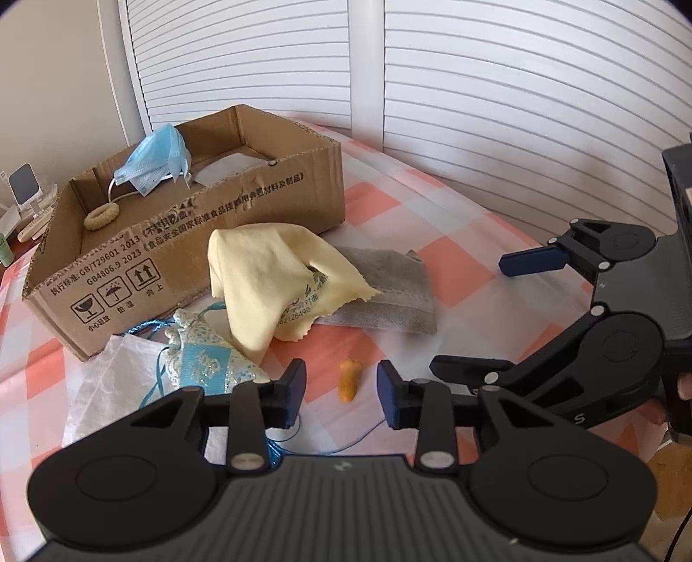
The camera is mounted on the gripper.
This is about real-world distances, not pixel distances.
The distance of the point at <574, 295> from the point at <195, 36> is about 77.9 centimeters.
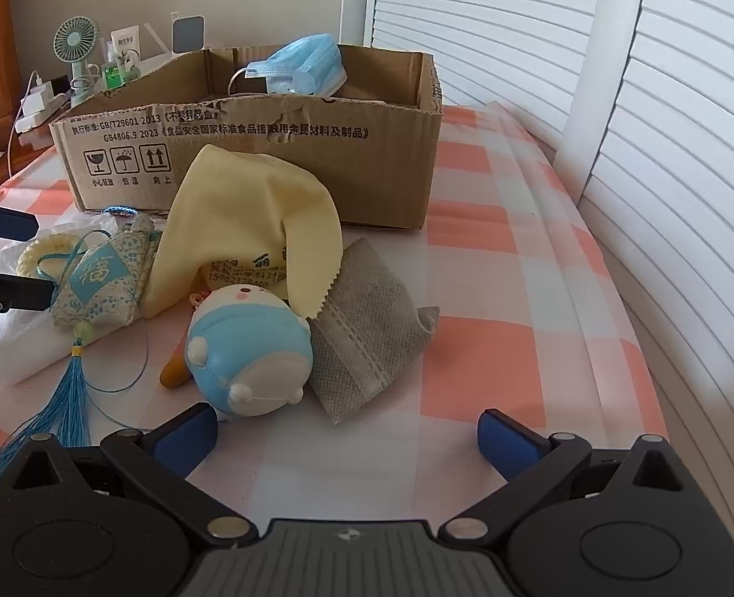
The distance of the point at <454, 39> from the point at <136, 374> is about 65.3 centimeters.
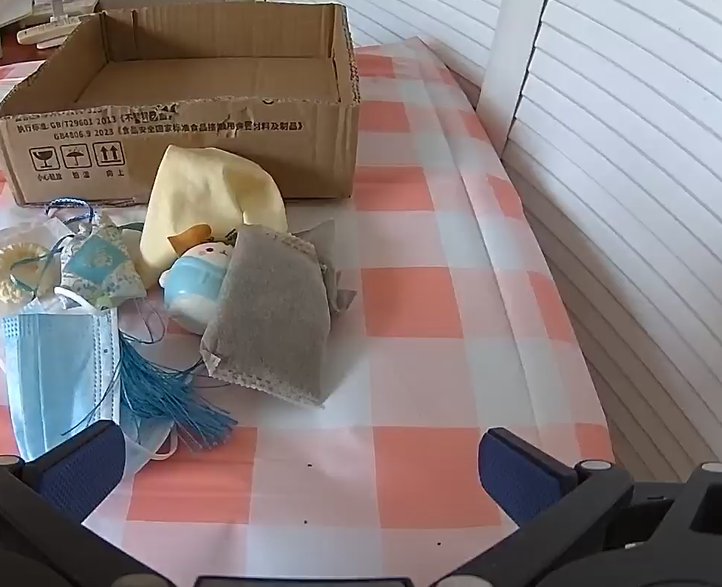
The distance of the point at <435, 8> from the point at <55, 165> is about 47.8 centimeters.
